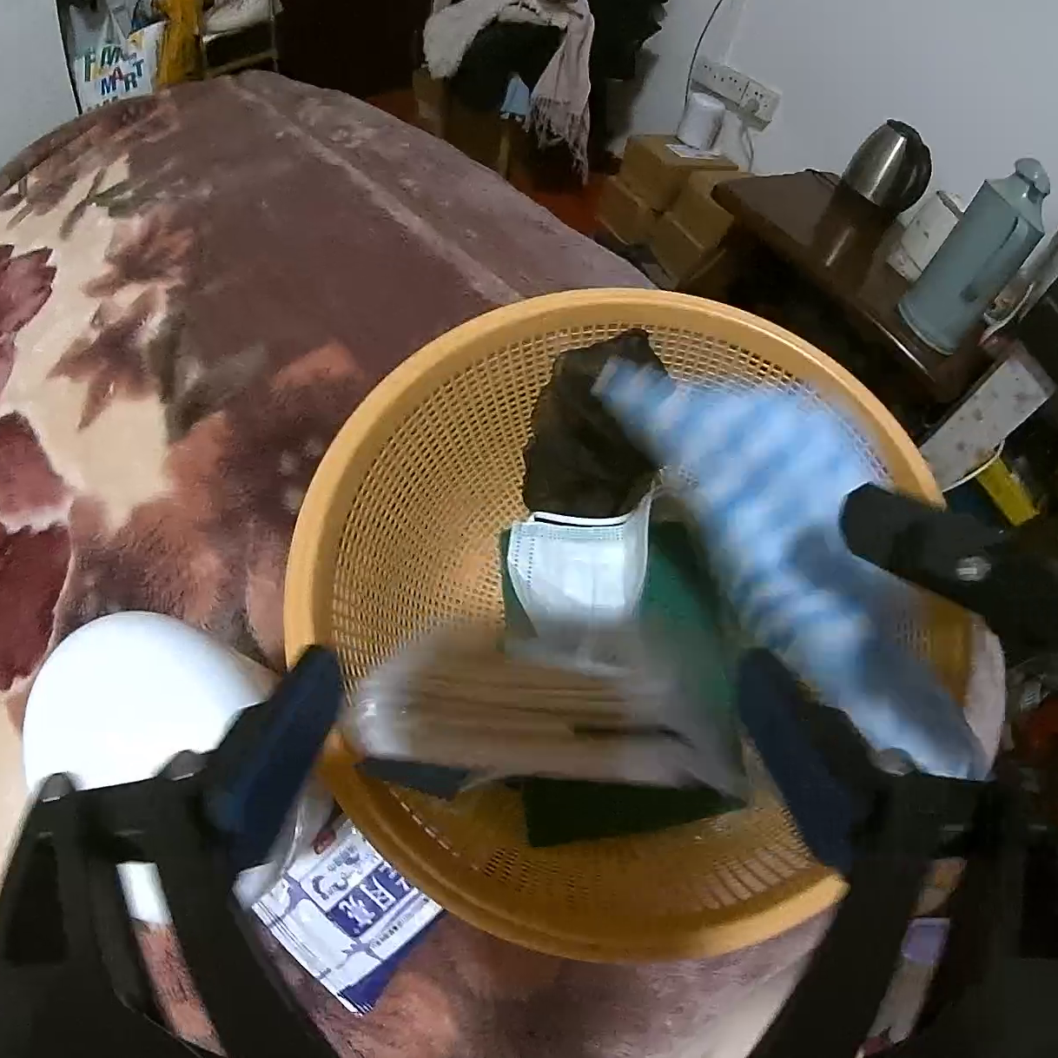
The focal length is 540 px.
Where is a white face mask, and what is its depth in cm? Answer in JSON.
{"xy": [582, 572], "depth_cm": 23.4}
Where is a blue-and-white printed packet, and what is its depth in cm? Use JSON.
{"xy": [356, 902], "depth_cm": 19.0}
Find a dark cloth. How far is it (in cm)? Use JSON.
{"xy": [591, 442], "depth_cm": 24.8}
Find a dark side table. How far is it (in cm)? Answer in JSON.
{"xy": [834, 225], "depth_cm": 79.5}
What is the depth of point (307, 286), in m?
0.35
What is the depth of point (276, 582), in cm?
26.2
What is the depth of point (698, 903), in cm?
14.9
